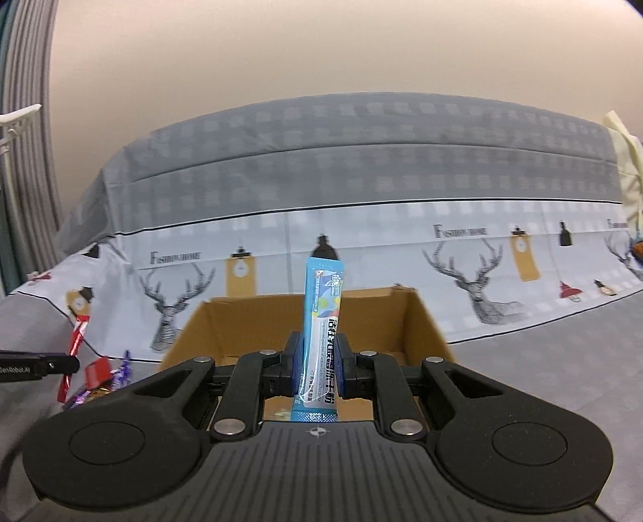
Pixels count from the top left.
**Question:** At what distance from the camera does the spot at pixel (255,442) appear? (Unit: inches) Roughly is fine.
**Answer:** About 2 in.

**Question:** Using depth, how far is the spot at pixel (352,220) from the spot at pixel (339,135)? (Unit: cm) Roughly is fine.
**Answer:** About 19 cm.

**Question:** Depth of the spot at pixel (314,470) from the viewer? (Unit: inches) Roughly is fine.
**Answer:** About 2 in.

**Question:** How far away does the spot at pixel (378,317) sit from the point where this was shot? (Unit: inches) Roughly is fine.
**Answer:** About 16 in.

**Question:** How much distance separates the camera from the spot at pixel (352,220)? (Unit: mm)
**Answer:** About 614 mm.

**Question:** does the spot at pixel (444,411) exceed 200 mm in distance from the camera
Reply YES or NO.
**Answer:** NO.

